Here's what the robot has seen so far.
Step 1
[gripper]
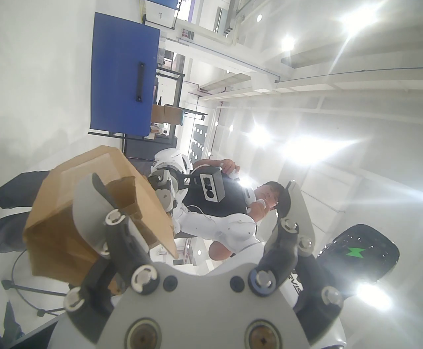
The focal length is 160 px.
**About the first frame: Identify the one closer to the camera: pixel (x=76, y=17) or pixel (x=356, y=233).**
pixel (x=76, y=17)

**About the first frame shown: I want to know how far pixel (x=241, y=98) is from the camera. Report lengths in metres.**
6.78

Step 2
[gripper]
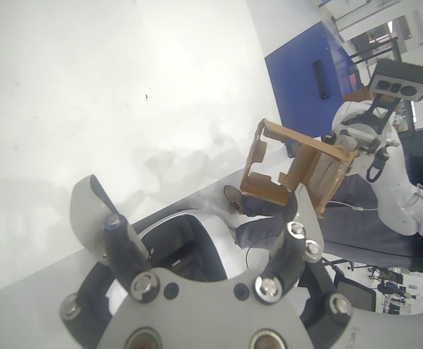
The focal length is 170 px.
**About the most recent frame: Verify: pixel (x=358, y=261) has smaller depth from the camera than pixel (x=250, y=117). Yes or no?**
No

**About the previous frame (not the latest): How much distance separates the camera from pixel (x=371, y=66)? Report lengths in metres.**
2.95

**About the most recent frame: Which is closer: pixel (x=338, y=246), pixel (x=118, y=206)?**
pixel (x=118, y=206)

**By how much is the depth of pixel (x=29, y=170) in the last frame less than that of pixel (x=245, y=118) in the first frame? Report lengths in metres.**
6.53

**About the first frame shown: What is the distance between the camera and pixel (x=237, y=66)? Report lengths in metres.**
5.40

